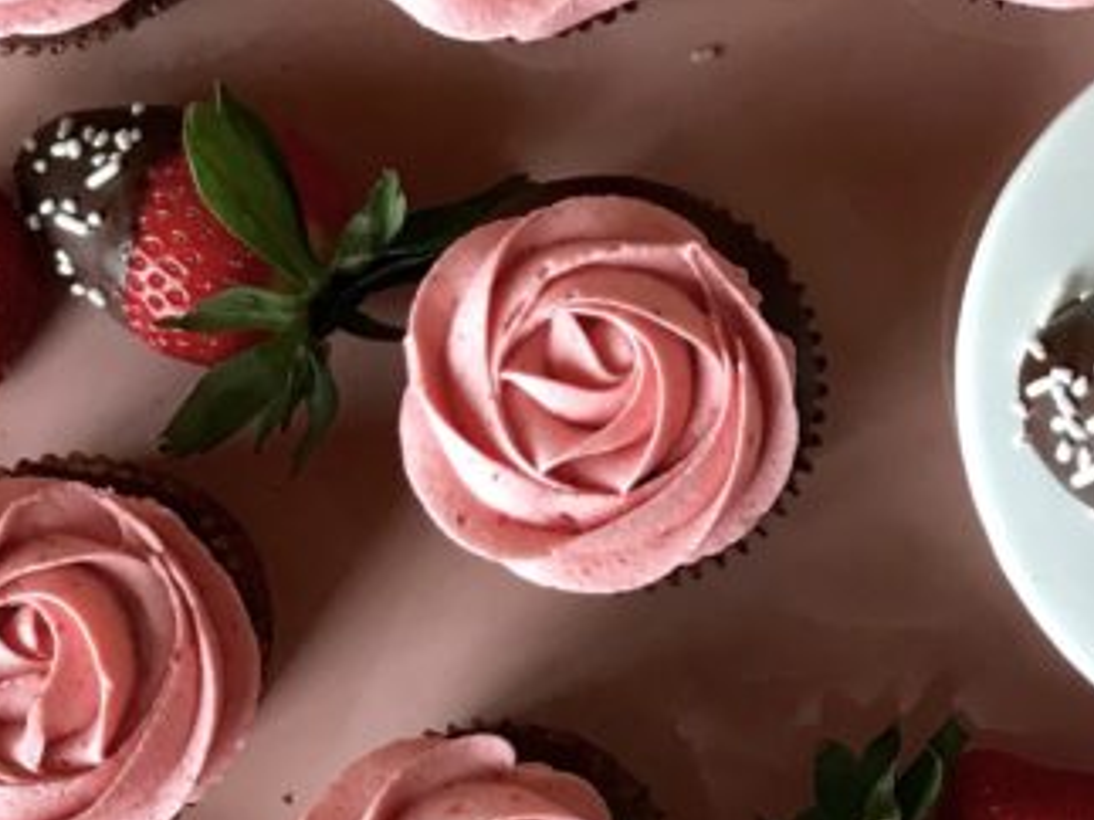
**Question:** Quick one: depth of the point at 699,730, in millimeters? Roughly is fine. Leave out the unit.
**Answer:** 685

**Question:** Please verify whether the lens is less than 300 millimeters from the pink round cake platter. (Y/N)
**Answer:** N.

**Question:** what depth is the fresh red strawberry at pixel 228,252 at
(Unit: millimeters) Roughly is fine. Leave out the unit.
**Answer:** 652

**Question:** how far between the pink round cake platter at pixel 662,83 and the point at 699,730
(Unit: millimeters) Roughly is fine. Leave out the unit.
**Answer:** 99

**Question:** Could you estimate how far the point at 150,201 is from the camera, in millimeters? Roughly is fine. Leave out the unit.
**Answer:** 657

**Question:** Give me the depth of the point at 38,242. (Unit: millimeters) Roughly is fine. Leave out the unit.
**Answer:** 674

**Question:** Could you check if the point at 42,760 is closer to the camera than 1000 millimeters? (Y/N)
**Answer:** Y.

**Question:** How far is the point at 150,201 from the fresh red strawberry at pixel 228,252, in millimeters? Roughly is fine. Leave out the unit.
**Answer:** 15

